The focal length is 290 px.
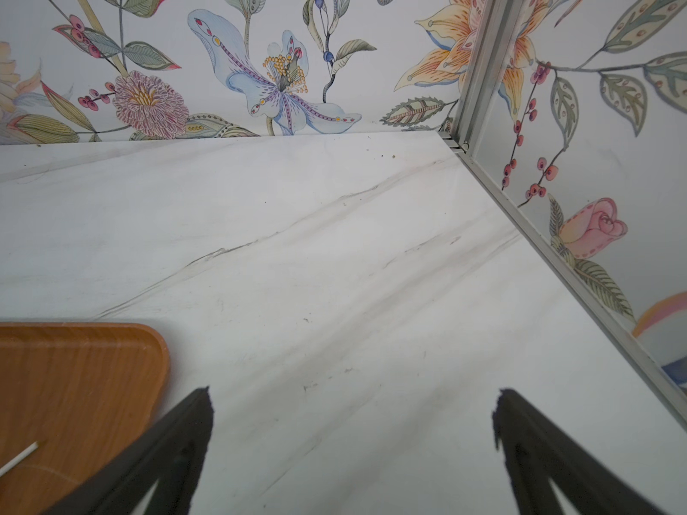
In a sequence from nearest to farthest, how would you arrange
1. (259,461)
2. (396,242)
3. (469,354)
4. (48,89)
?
(259,461) → (469,354) → (396,242) → (48,89)

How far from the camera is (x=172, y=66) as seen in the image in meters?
0.37

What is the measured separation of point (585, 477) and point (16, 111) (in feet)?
2.00

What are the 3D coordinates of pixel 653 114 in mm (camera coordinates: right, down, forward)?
(261, -112, 229)

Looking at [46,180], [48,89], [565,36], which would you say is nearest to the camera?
[565,36]

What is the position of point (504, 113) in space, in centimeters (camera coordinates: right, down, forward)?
(22.8, -19.0, 39.3)

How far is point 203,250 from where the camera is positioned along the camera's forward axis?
0.844 ft

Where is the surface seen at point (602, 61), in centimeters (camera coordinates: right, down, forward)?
(25.1, -17.7, 26.3)

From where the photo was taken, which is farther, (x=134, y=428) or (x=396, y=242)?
(x=396, y=242)

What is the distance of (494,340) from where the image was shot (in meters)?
0.20

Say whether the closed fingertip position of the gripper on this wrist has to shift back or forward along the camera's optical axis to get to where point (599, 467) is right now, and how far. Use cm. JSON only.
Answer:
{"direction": "back", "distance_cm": 3.4}

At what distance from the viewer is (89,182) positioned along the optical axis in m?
0.32

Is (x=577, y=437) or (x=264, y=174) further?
(x=264, y=174)

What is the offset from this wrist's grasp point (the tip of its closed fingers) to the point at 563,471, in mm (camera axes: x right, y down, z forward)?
(47, -1, -30)

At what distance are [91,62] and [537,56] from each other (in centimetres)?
54.4

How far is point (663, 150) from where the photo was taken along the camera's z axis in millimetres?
225

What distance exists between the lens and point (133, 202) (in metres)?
0.30

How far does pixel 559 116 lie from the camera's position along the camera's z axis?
1.022 ft

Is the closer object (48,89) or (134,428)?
(134,428)

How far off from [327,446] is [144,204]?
0.923 ft

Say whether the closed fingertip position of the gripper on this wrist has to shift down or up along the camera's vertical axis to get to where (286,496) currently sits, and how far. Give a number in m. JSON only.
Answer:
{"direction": "down", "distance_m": 0.062}

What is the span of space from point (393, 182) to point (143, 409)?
0.29 metres

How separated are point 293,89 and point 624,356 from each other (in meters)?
0.45

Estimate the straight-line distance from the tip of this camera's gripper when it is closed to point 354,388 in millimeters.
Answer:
89

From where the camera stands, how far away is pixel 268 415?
0.559ft

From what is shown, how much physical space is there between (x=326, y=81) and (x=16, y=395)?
419 millimetres

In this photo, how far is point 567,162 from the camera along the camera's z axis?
30.7 cm
